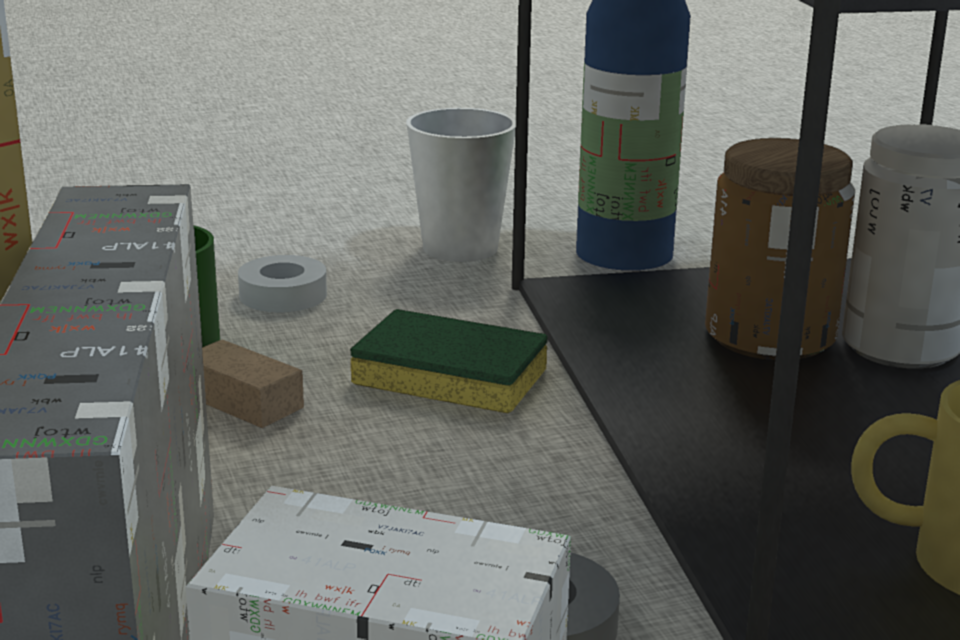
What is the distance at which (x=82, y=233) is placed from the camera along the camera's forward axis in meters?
0.609

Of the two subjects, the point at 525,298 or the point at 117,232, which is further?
the point at 525,298

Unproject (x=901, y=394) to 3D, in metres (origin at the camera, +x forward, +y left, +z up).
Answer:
(0.874, -0.259, -0.046)

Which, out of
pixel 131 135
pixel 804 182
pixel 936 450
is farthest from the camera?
pixel 131 135

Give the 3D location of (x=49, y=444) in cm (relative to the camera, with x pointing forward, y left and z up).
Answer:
(43.8, 13.3, -3.8)

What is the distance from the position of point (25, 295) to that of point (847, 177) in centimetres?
53.0

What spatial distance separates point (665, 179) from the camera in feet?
3.468

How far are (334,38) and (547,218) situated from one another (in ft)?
2.323

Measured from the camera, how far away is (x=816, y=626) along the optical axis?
65.3 cm

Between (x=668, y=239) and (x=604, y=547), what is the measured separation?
0.407 metres

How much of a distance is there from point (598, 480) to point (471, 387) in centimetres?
11.2

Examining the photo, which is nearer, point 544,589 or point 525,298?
point 544,589

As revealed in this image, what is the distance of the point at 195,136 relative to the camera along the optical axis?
1.387m

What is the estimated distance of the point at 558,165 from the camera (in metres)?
1.318

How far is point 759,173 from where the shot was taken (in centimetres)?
87.2

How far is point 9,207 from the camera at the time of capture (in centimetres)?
59.3

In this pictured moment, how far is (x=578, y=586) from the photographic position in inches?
25.97

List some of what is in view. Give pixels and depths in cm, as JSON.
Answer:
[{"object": "box", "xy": [250, 384], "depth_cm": 83.2}]
